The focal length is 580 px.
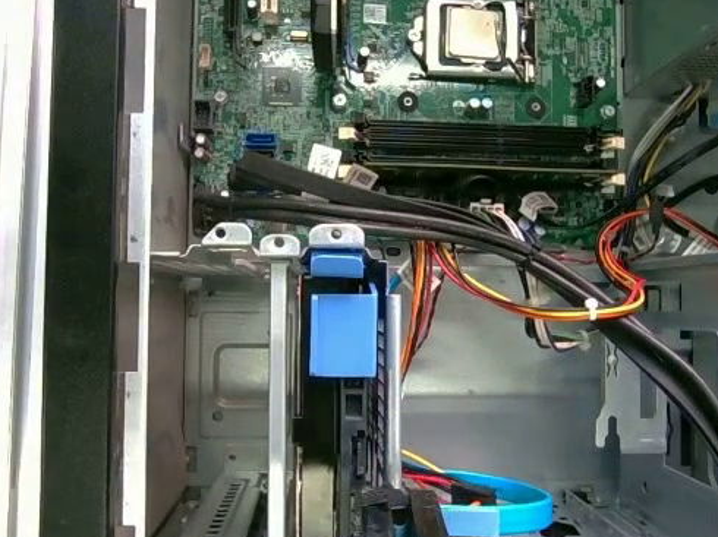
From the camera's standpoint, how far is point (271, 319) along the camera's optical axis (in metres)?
0.19

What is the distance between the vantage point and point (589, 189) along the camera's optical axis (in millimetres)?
336

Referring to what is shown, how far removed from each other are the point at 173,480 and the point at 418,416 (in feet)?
0.45

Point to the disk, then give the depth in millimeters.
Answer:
[343,410], 184 millimeters

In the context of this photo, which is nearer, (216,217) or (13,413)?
(216,217)

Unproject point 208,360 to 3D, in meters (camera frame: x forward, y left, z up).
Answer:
(0.329, 0.085, -0.053)

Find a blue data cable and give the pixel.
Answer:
(504, 511)

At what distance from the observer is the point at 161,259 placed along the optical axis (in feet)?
0.63

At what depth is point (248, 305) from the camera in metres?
0.33

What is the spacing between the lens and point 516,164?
1.081 ft

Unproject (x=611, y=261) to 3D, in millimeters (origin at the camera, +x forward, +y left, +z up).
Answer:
(296, -130, 4)

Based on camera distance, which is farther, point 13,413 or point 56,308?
point 13,413

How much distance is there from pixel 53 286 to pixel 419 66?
24.2 cm

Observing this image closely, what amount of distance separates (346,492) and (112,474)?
70mm

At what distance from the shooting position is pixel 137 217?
0.561 feet

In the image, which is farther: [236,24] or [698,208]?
[698,208]

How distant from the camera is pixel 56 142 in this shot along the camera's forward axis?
0.16 meters

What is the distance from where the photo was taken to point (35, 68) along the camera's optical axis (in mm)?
339

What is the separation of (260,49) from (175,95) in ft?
0.21
